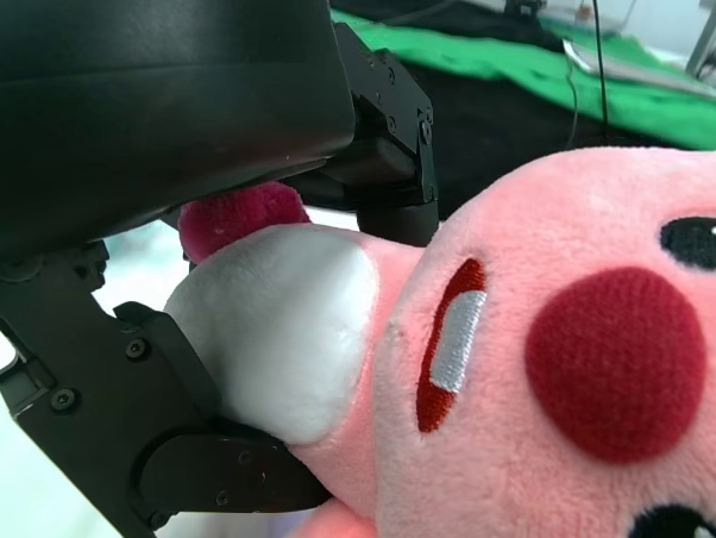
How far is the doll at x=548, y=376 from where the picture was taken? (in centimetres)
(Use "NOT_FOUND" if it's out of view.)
6.6 cm
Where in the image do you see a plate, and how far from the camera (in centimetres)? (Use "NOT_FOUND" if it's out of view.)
NOT_FOUND
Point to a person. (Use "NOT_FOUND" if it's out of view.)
NOT_FOUND
